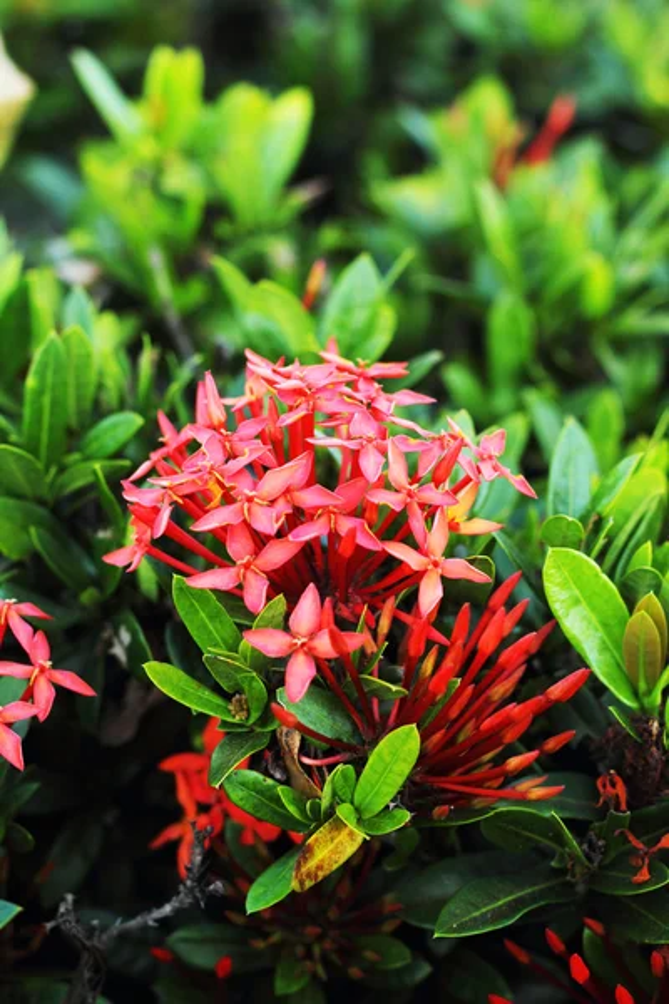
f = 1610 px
depth of the ixora flower cluster at (342,606)
Use inches.
around 10.8 inches

Taking depth into account, what's the distance between the pointed leaf at (502,901) and the green leaf at (589,616), in inches?
around 2.0 inches

How long would a straight line from the ixora flower cluster at (342,606) to the pink flower at (301,643) be, in inches?
around 0.8 inches

Let me check the distance from the spot at pixel (223,492) to the spot at pixel (34,327). Use inches.
around 3.7 inches

